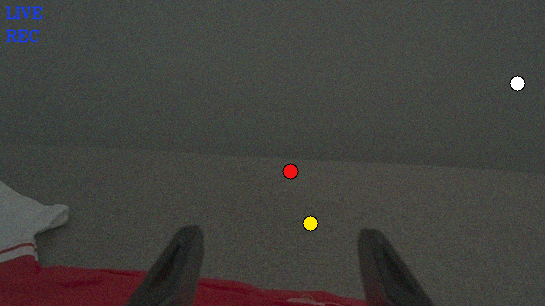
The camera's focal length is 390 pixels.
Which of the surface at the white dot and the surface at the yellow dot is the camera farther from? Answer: the surface at the white dot
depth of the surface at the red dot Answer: 0.397 metres
